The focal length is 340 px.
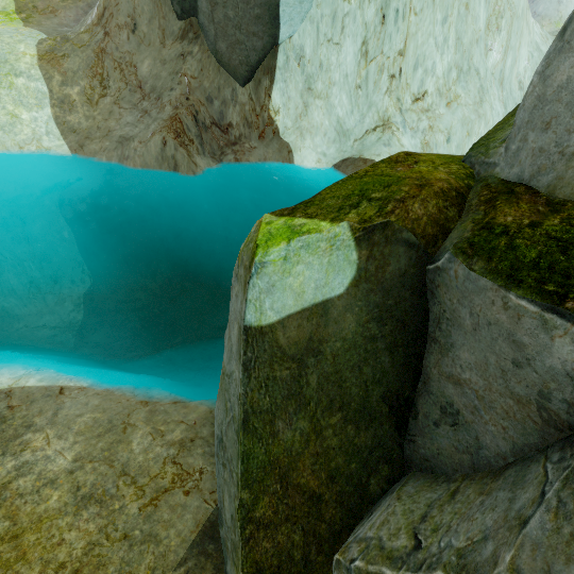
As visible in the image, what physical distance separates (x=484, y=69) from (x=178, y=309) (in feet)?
73.5

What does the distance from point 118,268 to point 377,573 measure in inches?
676

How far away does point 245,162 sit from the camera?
18.1 meters

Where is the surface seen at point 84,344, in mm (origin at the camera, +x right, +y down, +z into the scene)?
(-8527, 2507, 14788)

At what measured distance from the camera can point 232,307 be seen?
5393 mm

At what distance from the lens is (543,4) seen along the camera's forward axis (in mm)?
45810

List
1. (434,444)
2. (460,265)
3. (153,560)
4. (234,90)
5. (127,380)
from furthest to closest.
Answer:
(234,90)
(127,380)
(153,560)
(434,444)
(460,265)

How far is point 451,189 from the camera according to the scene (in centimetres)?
403

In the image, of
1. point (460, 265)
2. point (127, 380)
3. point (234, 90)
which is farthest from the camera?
point (234, 90)

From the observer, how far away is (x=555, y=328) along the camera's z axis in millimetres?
2354

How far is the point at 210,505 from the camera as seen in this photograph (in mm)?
6248

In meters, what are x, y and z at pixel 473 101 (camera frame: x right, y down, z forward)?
(11.05, -10.86, 20.16)

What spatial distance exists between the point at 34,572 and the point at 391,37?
75.1ft

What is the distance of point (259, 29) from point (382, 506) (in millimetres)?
18901

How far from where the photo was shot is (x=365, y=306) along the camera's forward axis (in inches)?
162

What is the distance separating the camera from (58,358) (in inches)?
446

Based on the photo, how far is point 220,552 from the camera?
5.72m

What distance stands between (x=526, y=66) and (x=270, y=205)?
21.1 meters

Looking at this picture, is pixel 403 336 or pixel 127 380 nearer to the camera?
pixel 403 336

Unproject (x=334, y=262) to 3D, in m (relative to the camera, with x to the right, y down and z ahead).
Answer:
(0.59, -0.29, 4.12)

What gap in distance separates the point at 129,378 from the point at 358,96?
57.9 ft

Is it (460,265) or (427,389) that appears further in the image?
(427,389)

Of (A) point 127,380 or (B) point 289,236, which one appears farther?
(A) point 127,380
